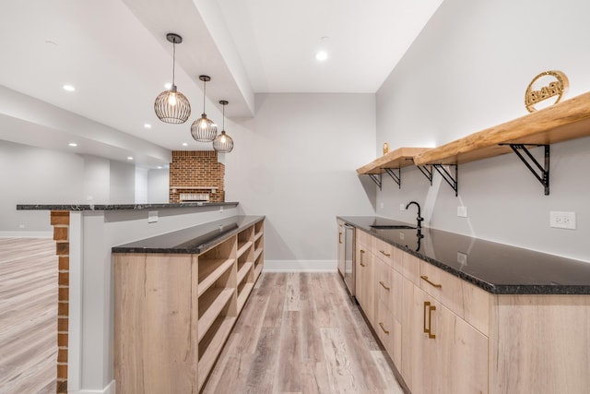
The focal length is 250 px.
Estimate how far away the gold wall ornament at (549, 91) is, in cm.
126.1
